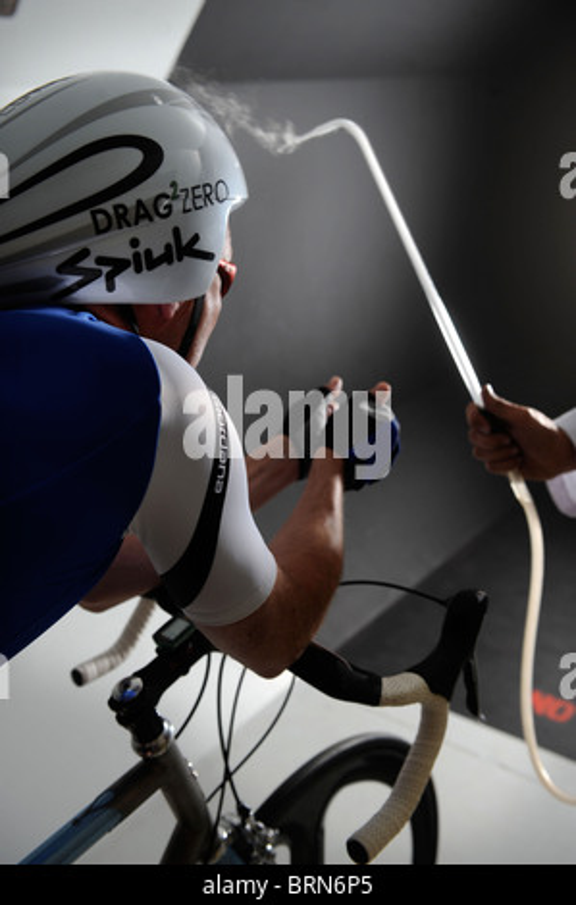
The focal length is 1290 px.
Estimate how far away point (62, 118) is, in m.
1.281
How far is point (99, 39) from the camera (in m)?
2.001
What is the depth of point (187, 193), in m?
1.323
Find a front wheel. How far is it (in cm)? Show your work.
Position in the image: (328, 784)
Opposite edges: (255, 815), (432, 784)
Size in pixels = sqrt((432 - 255)^2 + (815 - 784)^2) = 180 px
Physical size: about 25.0 cm
Distance from the camera = focal length * physical size / size in pixels = 1290 * 25.0 / 180 = 179.2 cm
